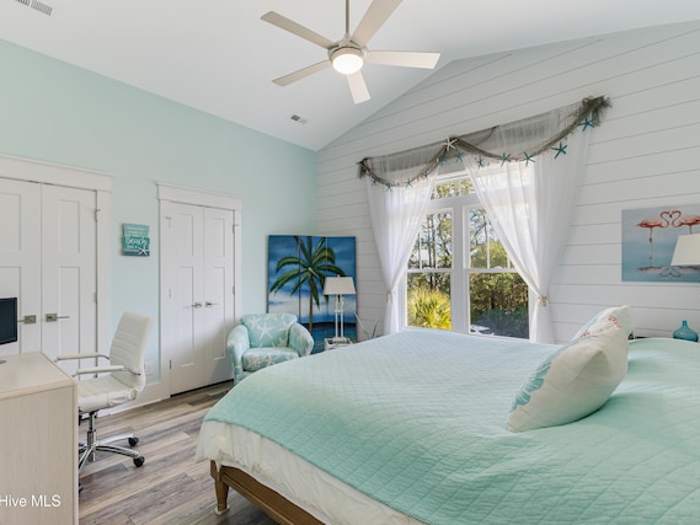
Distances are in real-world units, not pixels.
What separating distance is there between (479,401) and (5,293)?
349 cm

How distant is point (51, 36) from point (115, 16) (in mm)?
581

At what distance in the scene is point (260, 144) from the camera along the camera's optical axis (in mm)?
4492

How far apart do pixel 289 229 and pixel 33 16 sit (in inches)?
121

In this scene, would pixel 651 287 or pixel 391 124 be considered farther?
pixel 391 124

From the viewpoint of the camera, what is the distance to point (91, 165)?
313cm

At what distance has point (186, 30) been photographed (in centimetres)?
288

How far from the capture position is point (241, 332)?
3.73m

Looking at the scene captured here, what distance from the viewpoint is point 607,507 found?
858mm

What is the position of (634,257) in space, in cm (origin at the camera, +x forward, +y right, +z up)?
(285, 228, 4)

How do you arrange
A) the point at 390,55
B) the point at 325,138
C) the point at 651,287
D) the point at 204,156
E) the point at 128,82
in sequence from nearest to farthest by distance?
the point at 390,55
the point at 651,287
the point at 128,82
the point at 204,156
the point at 325,138

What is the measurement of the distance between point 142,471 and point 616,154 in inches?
170

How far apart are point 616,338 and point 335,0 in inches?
119

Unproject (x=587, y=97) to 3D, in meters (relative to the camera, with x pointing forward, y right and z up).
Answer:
(3.07, 2.06, 1.43)

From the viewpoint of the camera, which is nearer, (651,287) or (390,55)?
(390,55)

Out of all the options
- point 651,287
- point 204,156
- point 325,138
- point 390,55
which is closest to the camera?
point 390,55

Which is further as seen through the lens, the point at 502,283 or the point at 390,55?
the point at 502,283

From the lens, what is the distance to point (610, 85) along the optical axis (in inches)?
118

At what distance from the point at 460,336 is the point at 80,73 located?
403 centimetres

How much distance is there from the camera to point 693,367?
1.51 metres

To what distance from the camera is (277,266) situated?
4502 millimetres

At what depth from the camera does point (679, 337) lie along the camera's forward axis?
8.10 feet

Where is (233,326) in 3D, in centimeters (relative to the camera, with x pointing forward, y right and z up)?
(420, -143, -78)
